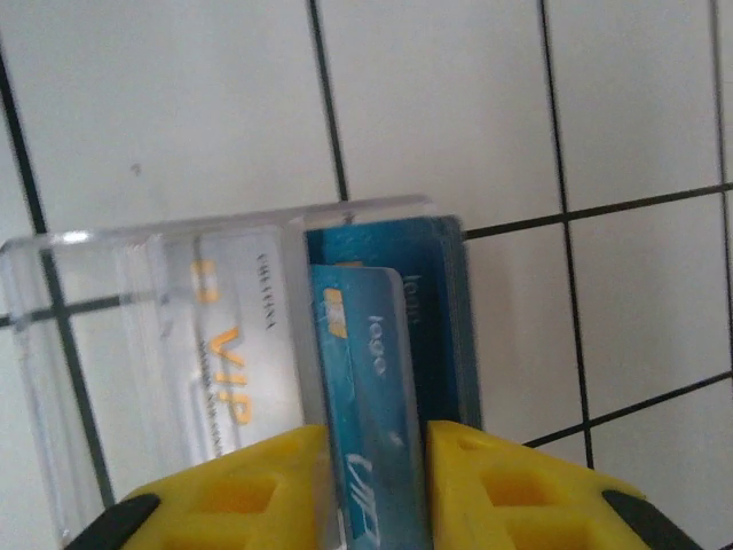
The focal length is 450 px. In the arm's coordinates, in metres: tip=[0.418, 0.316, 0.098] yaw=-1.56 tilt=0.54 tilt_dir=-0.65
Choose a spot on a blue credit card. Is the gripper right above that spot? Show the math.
Blue credit card: pixel (360, 300)
Where the gripper would land: (364, 434)
Gap right in the picture ≈ -0.001 m
Gap up in the picture ≈ 0.029 m
Picture right, in the arm's axes = (cos(yaw), sin(yaw)) = (cos(-1.56), sin(-1.56)) = (0.011, -1.000)
Picture up, in the arm's axes = (-sin(yaw), cos(yaw)) = (1.000, 0.011)
Move = gap right · picture right + gap up · picture up = -0.001 · (0.011, -1.000) + 0.029 · (1.000, 0.011) = (0.029, 0.001) m
Goal = tip + move = (0.418, 0.316) + (0.029, 0.001) = (0.447, 0.317) m
Distance to move = √(0.029² + 0.001²) = 0.029 m
Lined up (within 0.02 m)? 0.029 ≥ 0.02, so no
